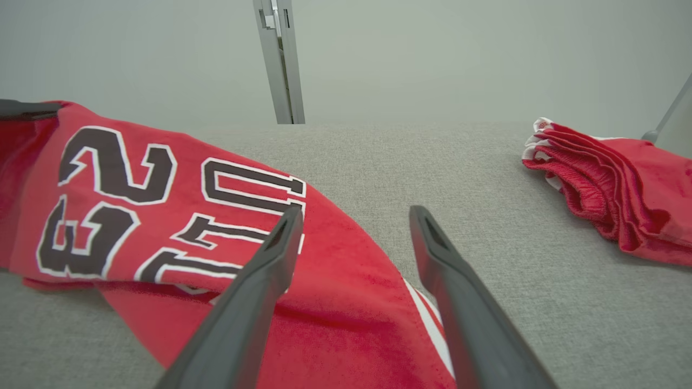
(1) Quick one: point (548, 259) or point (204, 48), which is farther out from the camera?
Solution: point (204, 48)
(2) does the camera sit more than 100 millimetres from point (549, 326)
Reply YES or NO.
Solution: YES
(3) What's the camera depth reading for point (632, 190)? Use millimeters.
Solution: 187
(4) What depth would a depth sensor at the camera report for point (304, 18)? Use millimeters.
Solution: 574
